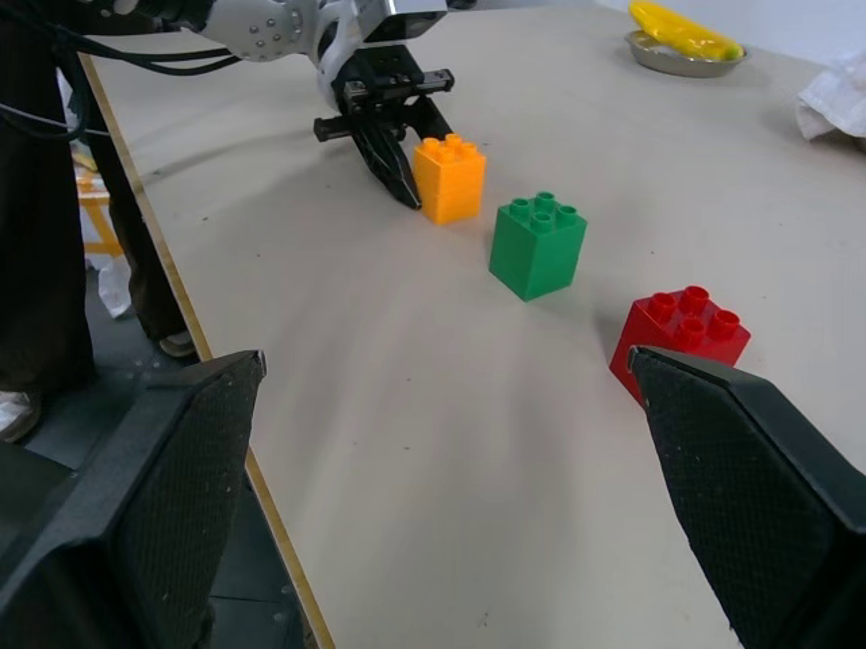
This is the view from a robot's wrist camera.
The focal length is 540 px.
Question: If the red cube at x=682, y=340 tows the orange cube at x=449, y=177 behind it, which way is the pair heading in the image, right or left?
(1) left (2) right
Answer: (2) right

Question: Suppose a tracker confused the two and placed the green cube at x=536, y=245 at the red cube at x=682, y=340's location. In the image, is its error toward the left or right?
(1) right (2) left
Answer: (1) right

